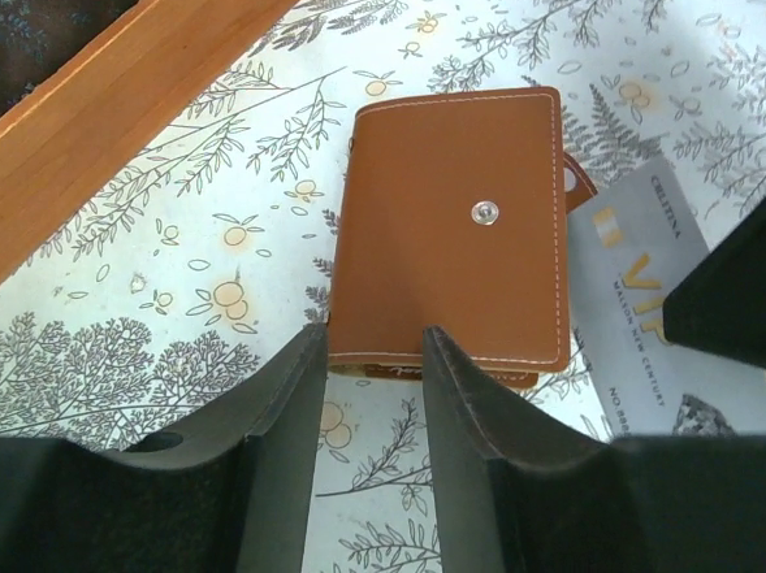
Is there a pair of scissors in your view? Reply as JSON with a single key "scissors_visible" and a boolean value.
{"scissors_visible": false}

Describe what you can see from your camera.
A brown leather wallet-like item with pale stitching and a metal snap lies on a white surface printed with leaves, branches and small round fruit. To its right is a silvery-grey card with gold and dark lettering, and a strip of orange-brown wood crosses the upper left corner. My dark gripper fingers reach in from the bottom, and another dark shape juts in from the right.

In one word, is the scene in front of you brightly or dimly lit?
Brightly

my fingertips and the point at 90,118, less than 7 centimeters apart? True or false?
False

I need to line up with the brown leather card holder at 450,235. How far sideways? [centimeters] No need to be exact.
2 to the right

